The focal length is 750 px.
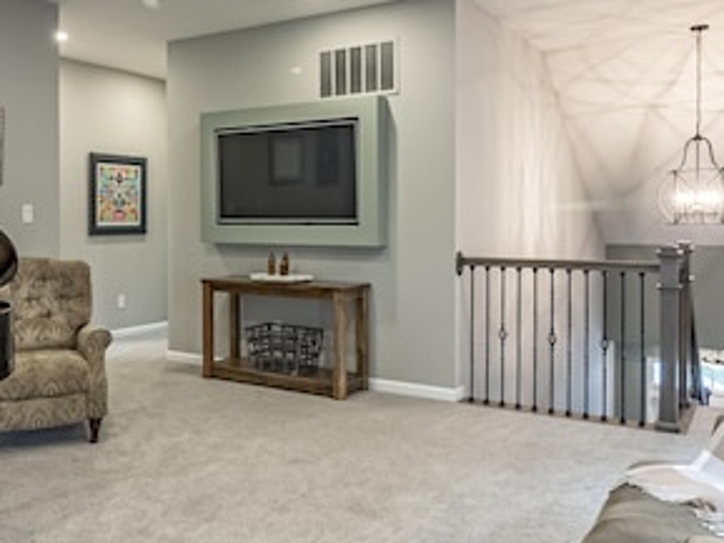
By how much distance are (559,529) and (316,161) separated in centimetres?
320

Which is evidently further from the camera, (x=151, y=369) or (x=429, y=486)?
(x=151, y=369)

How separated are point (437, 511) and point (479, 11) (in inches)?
144

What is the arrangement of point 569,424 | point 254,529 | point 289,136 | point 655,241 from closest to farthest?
point 254,529 → point 569,424 → point 289,136 → point 655,241

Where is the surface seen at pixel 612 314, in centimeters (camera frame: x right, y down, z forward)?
(295, 50, 947)

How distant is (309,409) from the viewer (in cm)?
481

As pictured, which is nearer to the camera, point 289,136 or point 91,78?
point 289,136

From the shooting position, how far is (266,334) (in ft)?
18.8

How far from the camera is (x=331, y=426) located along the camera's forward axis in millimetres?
4422

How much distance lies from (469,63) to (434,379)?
7.19 feet

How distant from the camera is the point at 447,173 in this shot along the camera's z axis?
16.9 feet

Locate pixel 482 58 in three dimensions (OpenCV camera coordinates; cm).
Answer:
(84, -154, 549)

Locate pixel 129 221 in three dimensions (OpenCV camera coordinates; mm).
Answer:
(-2385, -514, 7324)

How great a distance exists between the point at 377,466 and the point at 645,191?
5655mm

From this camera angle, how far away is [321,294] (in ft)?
16.8

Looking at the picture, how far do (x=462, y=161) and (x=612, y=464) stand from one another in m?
2.24

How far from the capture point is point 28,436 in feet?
13.0

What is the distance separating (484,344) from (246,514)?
2886 millimetres

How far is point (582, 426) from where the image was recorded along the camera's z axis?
4.60m

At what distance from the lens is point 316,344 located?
570cm

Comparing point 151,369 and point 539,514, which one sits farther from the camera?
point 151,369

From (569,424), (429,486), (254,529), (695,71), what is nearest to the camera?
(254,529)

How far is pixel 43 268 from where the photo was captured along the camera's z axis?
411 centimetres
